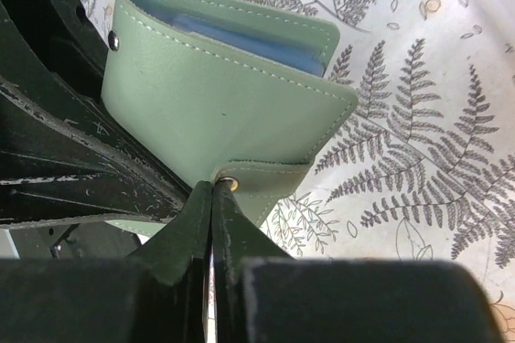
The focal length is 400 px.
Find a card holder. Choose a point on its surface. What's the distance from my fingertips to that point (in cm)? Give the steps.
Where the fingertips would meet: at (212, 190), depth ≈ 14.9 cm
Card holder: at (217, 93), depth ≈ 12.1 cm
Ahead = object depth - fingertip depth = 12.1 - 14.9 = -2.8 cm
Right of the fingertips ≈ 0.2 cm
Down from the fingertips ≈ -3.3 cm
Distance = sqrt(ahead^2 + right^2 + down^2) = sqrt((-2.8)^2 + 0.2^2 + (-3.3)^2) = 4.3 cm
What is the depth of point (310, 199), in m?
0.234
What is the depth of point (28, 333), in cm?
3.1
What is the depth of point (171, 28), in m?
0.111
